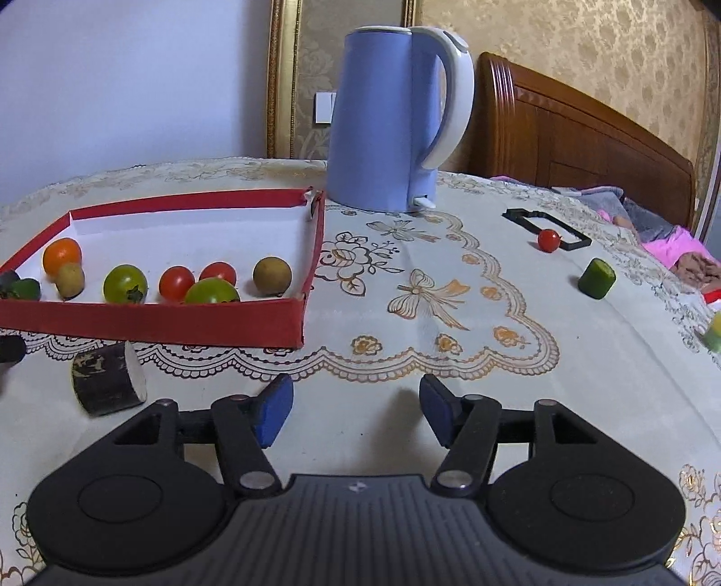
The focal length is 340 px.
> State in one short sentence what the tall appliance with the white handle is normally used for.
It is normally used for boiling water.
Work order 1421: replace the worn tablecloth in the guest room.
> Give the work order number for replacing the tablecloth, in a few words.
Work order 1421
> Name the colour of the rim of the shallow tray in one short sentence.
The rim of the tray is red.
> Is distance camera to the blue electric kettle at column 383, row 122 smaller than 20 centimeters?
No
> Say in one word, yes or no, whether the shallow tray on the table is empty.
No
